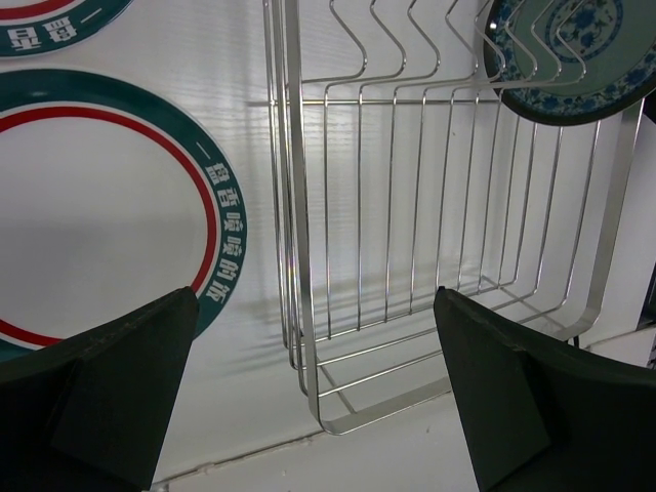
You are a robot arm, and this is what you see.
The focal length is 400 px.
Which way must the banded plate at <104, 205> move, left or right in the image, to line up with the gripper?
right
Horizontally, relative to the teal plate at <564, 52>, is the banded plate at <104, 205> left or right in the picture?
left
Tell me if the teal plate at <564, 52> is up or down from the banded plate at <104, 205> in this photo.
up
